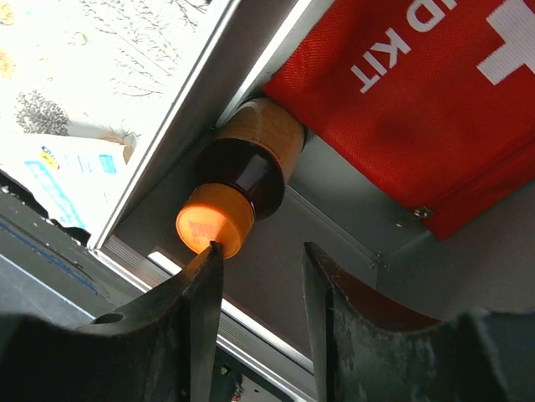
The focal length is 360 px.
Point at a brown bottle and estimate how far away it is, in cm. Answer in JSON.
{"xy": [245, 163], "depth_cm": 16.3}
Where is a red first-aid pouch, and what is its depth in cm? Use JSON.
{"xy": [455, 91], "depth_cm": 16.7}
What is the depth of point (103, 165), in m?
0.261
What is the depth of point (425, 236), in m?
0.235
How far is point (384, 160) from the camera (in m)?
0.196
